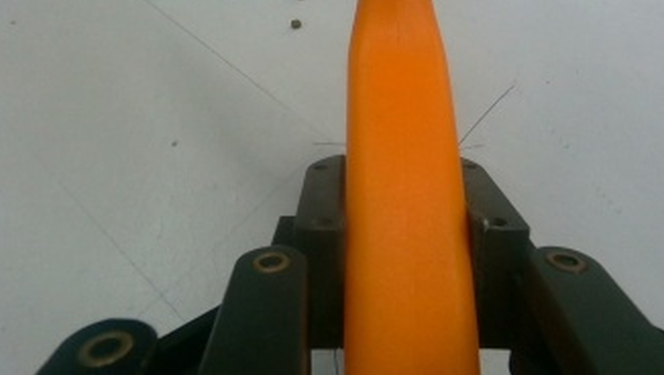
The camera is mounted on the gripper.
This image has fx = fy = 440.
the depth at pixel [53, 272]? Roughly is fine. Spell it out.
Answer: seven inches
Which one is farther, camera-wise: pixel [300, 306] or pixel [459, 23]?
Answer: pixel [459, 23]
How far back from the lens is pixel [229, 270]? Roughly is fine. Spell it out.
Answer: seven inches
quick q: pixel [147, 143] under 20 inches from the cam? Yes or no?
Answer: yes
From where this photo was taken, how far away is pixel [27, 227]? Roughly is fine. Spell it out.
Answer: seven inches
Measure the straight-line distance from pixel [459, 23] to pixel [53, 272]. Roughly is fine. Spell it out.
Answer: nine inches
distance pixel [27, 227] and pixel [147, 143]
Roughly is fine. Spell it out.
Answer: two inches
